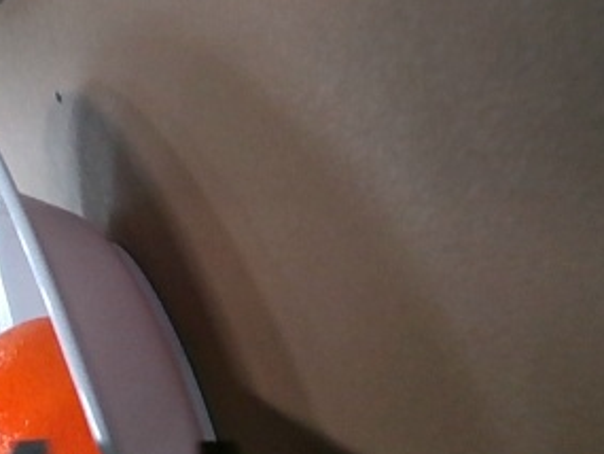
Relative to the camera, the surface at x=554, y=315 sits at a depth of 9 cm.
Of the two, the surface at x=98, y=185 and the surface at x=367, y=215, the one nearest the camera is the surface at x=367, y=215.
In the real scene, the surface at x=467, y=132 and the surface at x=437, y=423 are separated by 4 cm, point to point.
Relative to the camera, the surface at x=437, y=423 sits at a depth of 11 cm.
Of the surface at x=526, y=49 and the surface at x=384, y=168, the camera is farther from the surface at x=384, y=168.
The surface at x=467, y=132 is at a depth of 9 cm.
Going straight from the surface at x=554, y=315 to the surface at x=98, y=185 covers 18 cm.
